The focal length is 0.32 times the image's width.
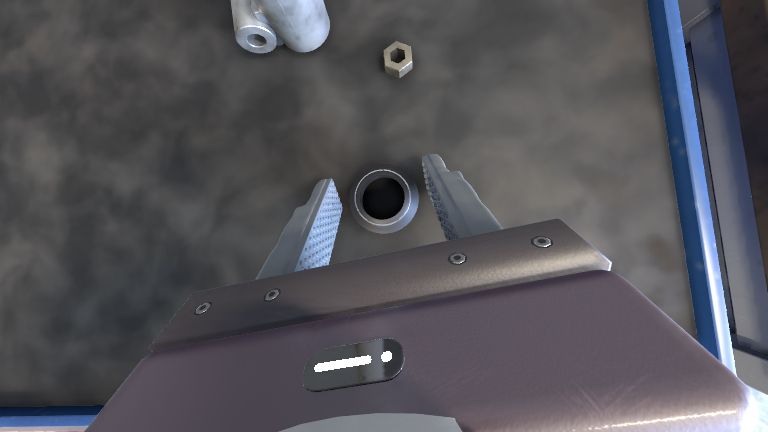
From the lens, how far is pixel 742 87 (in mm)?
272

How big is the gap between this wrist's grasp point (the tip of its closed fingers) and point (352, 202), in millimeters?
24

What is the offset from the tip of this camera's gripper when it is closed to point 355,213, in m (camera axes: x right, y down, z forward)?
(-0.017, 0.020, 0.004)

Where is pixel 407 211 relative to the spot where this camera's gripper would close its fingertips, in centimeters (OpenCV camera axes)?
(1.8, 1.9, -0.3)

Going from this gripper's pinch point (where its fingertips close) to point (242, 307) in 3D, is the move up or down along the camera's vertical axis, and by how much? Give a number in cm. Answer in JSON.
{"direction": "down", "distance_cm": 4.7}

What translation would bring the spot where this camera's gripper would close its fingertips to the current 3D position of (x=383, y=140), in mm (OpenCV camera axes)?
(2, -33, 15)

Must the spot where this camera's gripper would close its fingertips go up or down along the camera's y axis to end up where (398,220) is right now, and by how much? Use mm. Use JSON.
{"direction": "down", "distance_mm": 25}

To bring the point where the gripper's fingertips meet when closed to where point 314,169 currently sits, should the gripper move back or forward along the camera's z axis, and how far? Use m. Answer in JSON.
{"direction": "forward", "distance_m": 0.019}

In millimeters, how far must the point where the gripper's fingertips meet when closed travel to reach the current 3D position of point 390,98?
67

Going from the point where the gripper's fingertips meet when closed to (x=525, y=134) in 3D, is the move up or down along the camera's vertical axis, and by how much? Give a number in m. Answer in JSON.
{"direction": "up", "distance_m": 0.035}

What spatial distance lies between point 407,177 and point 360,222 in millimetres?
45

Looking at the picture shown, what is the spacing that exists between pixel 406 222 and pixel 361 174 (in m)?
0.046

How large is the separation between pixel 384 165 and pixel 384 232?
1.84 inches

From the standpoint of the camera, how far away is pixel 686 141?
0.168 m

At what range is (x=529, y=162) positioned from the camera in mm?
187

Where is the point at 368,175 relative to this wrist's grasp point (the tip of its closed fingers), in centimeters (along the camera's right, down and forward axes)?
(-0.8, -0.5, -0.2)

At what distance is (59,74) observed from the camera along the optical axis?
23.3 cm

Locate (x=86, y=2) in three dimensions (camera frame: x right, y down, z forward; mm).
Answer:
(-258, -185, 234)

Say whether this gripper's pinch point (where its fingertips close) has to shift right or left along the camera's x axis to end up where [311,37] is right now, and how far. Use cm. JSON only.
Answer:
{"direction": "left", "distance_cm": 4.9}

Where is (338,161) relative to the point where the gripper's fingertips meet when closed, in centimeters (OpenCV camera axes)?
(-3.1, -1.9, 1.8)
